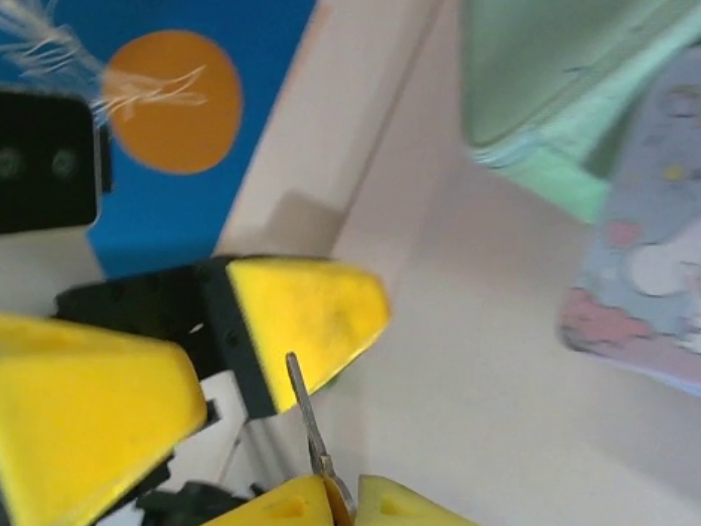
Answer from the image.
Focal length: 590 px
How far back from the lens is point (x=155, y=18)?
around 677 millimetres

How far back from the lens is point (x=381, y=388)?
around 505 millimetres

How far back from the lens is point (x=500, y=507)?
around 332 millimetres

